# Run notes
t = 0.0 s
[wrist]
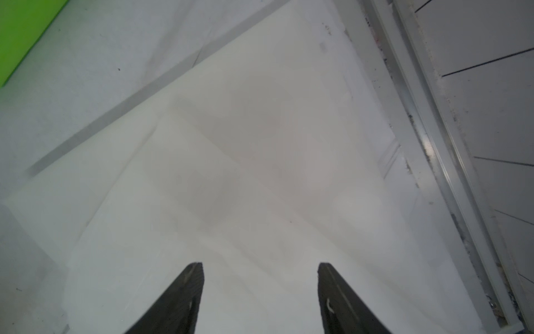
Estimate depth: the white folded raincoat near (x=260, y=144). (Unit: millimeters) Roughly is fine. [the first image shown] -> 140
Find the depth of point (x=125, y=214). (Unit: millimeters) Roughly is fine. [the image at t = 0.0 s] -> 144
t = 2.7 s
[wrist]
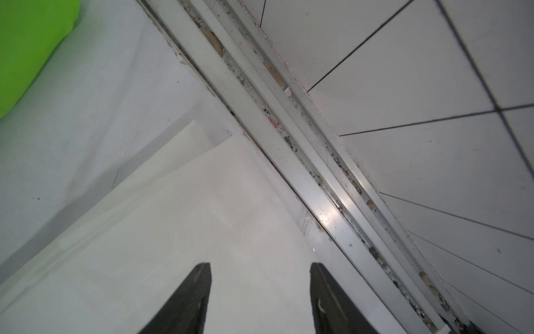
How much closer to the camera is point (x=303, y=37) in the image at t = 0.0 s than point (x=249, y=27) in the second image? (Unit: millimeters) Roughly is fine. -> 50
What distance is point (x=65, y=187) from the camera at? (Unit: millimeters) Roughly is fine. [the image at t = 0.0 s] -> 141
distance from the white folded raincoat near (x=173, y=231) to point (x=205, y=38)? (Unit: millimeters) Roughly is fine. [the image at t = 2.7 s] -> 154
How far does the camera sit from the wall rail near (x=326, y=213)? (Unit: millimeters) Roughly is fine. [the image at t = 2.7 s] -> 181
